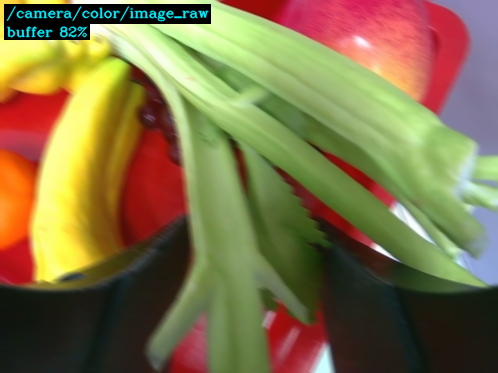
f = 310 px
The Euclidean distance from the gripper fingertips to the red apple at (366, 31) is 93 millimeters.
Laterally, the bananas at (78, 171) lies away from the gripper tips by 98 millimeters left.
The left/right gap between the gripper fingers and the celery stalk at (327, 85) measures 22 millimeters right.
